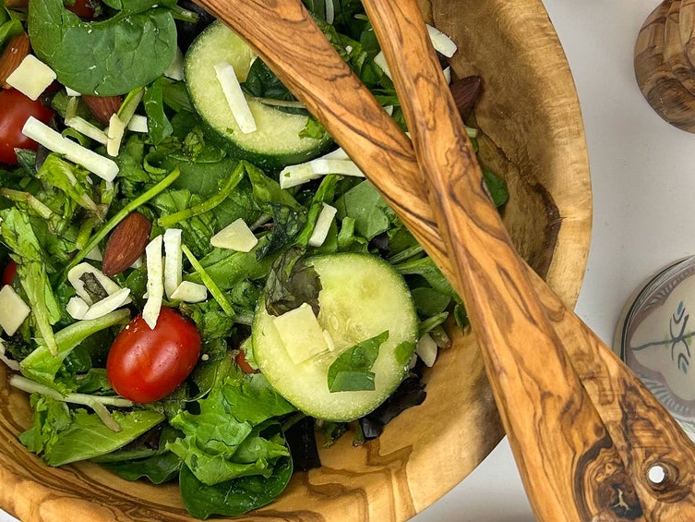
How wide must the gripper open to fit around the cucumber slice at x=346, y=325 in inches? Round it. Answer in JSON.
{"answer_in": 2}
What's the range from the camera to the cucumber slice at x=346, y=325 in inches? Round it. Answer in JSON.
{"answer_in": 21}
